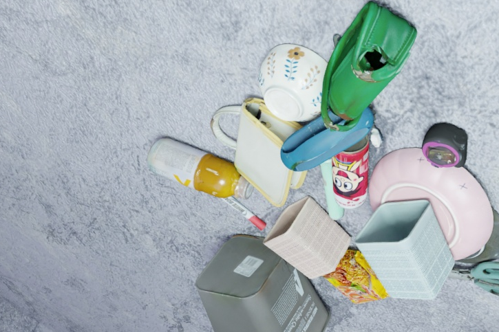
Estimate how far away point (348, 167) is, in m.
0.896
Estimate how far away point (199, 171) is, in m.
1.056
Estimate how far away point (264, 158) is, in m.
0.944
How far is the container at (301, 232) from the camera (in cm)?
107.8
